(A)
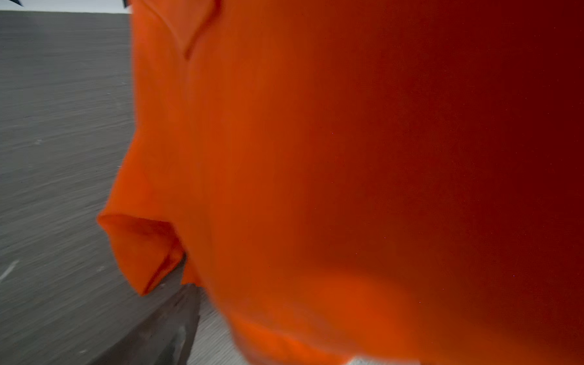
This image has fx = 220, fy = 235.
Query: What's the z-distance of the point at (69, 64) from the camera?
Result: Roughly 29.6cm.
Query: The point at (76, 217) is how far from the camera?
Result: Close to 22.2cm.
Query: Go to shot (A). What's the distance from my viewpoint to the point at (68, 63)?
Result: Around 29.6cm.
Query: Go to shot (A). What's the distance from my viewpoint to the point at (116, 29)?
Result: Close to 35.1cm.
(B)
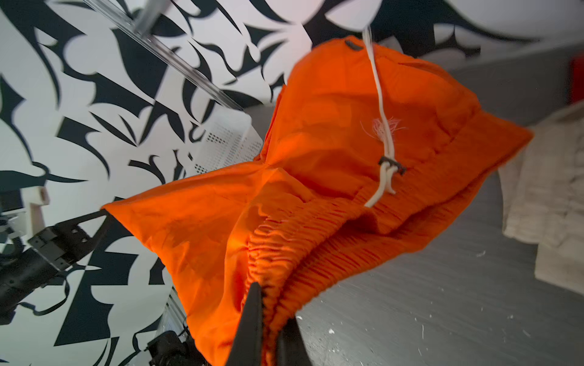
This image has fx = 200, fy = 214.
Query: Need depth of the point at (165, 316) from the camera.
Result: 78.1cm.
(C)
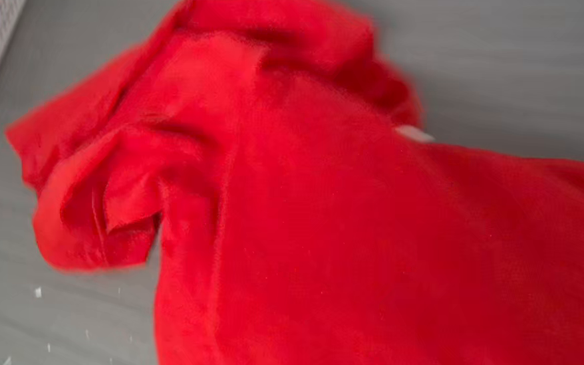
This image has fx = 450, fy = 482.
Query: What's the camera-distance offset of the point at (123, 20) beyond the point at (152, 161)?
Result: Depth difference is 13.2cm.
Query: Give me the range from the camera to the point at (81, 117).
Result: About 37.7cm.
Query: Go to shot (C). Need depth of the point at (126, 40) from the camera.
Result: The camera is 43.8cm from the point at (126, 40).
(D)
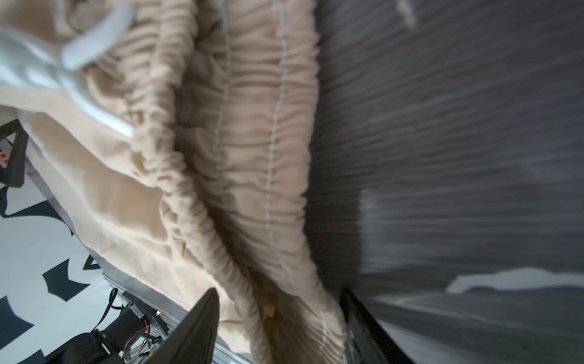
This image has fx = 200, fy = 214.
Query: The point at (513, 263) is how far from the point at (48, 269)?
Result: It comes to 88.6cm.
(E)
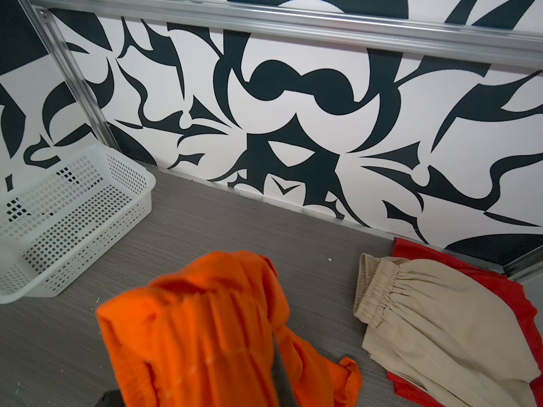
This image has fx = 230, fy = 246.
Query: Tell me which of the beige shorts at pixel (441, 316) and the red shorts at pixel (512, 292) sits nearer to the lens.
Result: The beige shorts, it seems.
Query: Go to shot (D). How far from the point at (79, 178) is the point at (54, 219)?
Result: 68.8cm or so.
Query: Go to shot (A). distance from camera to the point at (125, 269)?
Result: 20.4cm or so.
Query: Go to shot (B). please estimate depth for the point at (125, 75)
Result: Close to 64.1cm.
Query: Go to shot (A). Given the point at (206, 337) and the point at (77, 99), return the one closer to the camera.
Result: The point at (206, 337) is nearer.
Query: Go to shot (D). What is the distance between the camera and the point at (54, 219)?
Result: Looks like 57.8cm.
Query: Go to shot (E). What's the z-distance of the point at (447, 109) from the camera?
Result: Close to 40.3cm.
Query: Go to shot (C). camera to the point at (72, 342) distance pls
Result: Depth: 34.7cm.
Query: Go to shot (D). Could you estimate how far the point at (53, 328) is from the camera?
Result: The camera is 55.7cm from the point at (53, 328).
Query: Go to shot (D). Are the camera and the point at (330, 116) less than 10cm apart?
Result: Yes.
